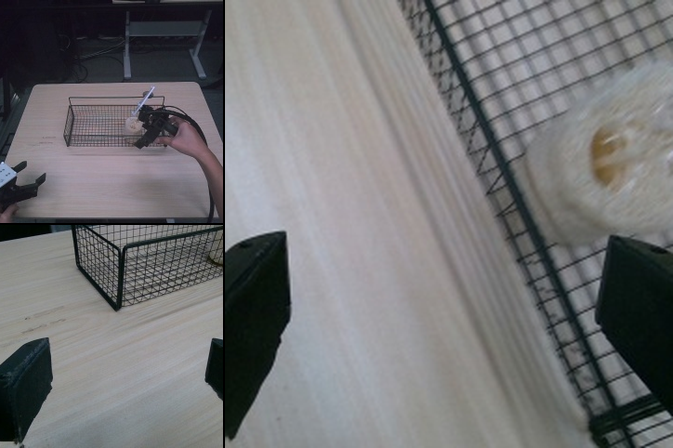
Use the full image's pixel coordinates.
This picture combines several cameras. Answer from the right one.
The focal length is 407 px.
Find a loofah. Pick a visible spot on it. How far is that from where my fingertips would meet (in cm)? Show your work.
Where the fingertips would meet: pixel (435, 247), depth ~ 11.2 cm
Loofah: pixel (636, 167), depth ~ 14.9 cm
Forward = object depth - fingertip depth = 14.9 - 11.2 = 3.7 cm
Right of the fingertips ~ 7.7 cm
Down from the fingertips ~ -2.7 cm
Total distance = sqrt(forward**2 + right**2 + down**2) = sqrt(3.7**2 + 7.7**2 + (-2.7)**2) = 9.0 cm
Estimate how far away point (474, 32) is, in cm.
24.2
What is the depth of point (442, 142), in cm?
23.7
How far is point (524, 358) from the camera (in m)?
0.222
